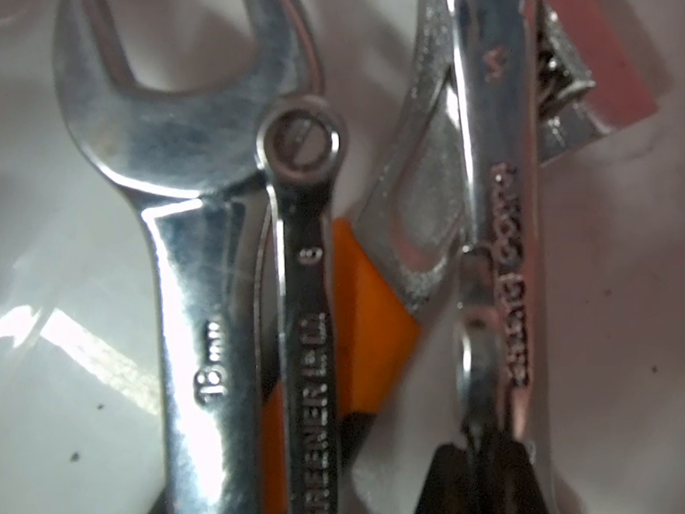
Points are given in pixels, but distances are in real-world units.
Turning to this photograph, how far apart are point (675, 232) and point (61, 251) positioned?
114 mm

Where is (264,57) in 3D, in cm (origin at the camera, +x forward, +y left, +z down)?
(8.0, 1.1, -2.8)

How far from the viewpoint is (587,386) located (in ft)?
0.350

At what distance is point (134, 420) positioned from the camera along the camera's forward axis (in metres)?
0.110

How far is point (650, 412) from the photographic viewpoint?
0.352ft

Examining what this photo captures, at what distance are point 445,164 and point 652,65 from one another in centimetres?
4.7

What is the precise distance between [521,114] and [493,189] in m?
0.012

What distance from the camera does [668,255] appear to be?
3.87 inches

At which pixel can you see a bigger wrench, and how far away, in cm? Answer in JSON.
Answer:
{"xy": [192, 204], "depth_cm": 8.3}

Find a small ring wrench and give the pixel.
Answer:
(305, 286)

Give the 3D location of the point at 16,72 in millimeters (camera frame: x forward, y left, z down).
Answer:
(95, 49, -28)

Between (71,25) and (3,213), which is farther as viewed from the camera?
(3,213)

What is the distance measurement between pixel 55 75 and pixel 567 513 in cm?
12.0

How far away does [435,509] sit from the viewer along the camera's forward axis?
8.1cm

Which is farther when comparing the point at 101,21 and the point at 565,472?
the point at 565,472

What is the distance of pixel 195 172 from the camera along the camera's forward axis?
3.24 inches

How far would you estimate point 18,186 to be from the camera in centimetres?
9.9

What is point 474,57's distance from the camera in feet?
0.257
